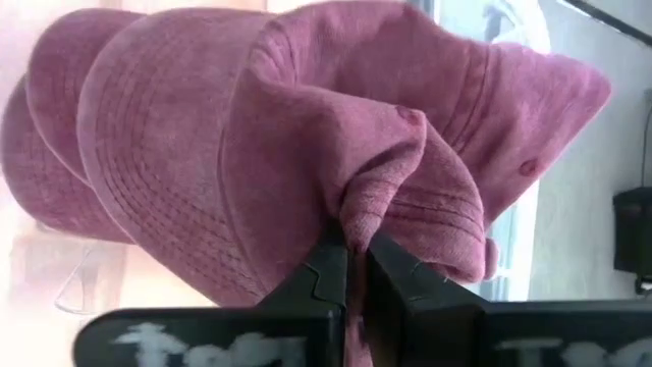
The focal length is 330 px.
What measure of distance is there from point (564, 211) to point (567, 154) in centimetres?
31.8

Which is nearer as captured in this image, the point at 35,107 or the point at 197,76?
the point at 197,76

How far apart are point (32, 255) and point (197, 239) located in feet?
0.504

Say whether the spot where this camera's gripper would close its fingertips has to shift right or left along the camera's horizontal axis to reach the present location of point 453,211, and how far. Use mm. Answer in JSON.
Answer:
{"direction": "right", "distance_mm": 31}

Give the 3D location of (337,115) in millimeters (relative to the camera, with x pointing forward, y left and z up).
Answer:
(97, -4, 19)

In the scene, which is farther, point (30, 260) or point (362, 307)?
point (30, 260)

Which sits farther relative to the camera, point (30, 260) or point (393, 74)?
point (30, 260)

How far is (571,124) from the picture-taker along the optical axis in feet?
0.425

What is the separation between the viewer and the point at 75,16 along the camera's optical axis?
0.148 metres

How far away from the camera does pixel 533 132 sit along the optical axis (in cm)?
12.8

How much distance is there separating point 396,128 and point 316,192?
0.032 meters

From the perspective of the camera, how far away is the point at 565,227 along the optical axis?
1795mm

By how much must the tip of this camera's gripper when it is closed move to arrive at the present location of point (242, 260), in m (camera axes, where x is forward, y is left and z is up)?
(0.001, 0.038, -0.008)

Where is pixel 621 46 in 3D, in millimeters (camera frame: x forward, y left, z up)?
(2055, -1875, 851)

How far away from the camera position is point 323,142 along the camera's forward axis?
0.098 m

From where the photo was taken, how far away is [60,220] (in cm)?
16.7

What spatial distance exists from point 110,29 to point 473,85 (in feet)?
0.503

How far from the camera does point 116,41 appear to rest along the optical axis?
0.131 m

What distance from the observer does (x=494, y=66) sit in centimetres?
12.1

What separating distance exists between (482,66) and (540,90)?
2.6cm

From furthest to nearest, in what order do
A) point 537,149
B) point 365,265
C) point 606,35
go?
point 606,35 > point 537,149 > point 365,265

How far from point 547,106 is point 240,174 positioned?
0.389ft

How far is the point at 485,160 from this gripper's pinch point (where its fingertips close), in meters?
0.063

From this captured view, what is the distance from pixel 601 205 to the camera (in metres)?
1.930

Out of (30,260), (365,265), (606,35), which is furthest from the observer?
(606,35)

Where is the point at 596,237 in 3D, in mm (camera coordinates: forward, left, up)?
(1900, -1587, -322)

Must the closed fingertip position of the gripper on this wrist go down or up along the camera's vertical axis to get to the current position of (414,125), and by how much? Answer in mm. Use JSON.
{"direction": "up", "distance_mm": 36}
